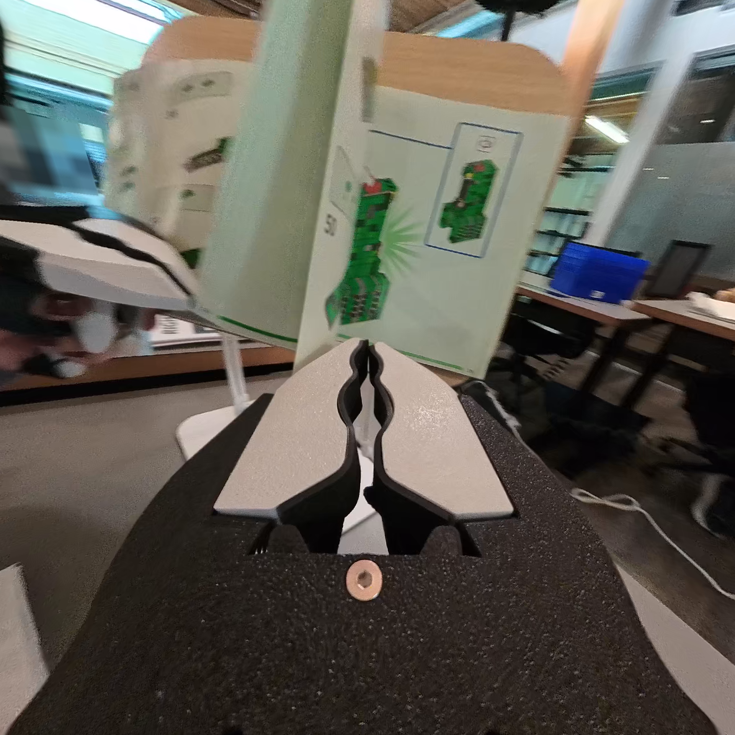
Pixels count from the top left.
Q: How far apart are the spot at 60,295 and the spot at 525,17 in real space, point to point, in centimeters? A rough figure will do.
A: 495cm
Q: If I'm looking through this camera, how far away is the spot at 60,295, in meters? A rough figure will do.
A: 0.15m
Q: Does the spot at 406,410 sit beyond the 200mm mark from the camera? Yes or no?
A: no
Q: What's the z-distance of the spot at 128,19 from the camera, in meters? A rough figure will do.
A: 4.02m
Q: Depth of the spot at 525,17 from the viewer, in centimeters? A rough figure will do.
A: 314cm
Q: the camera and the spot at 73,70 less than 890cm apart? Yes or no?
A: yes
